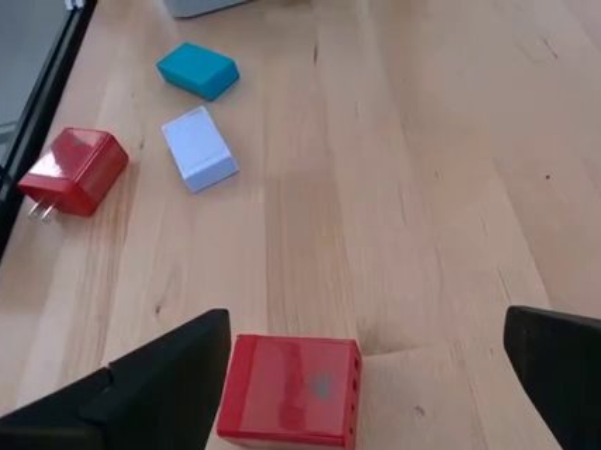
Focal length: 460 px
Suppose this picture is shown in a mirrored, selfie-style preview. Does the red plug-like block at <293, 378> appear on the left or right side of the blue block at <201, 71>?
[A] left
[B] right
[A]
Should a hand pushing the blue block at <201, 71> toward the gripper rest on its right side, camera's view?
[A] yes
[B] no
[B]
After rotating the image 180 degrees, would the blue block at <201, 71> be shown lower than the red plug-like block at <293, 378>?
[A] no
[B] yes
[B]
